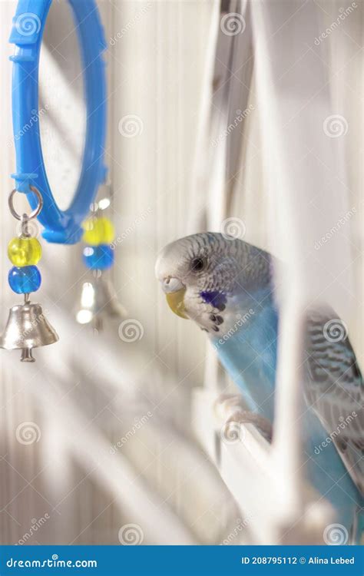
> The silver bell at (x=98, y=302) — how wide is it in reality (inches)? Reply in plain English.
Close to 0.6 inches.
> Measure the straight-line distance from the silver bell at (x=98, y=302) to the metal ring hook at (x=33, y=212). [inches] Reply in plain English.
Estimated: 2.3 inches.
> How far does the silver bell at (x=98, y=302) lie from the point of view of this shot (inches)? Reply in plain English.
I'd estimate 11.2 inches.
